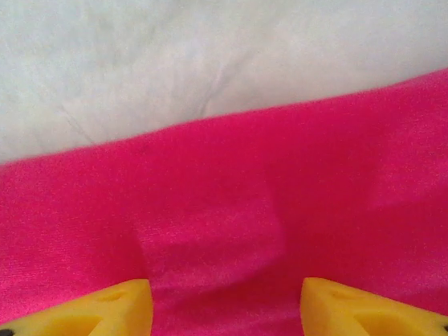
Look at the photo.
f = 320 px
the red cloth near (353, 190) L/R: right
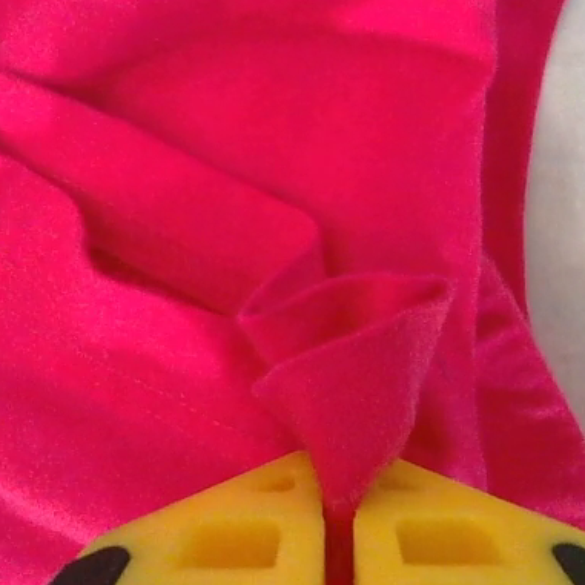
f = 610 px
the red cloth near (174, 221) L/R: left
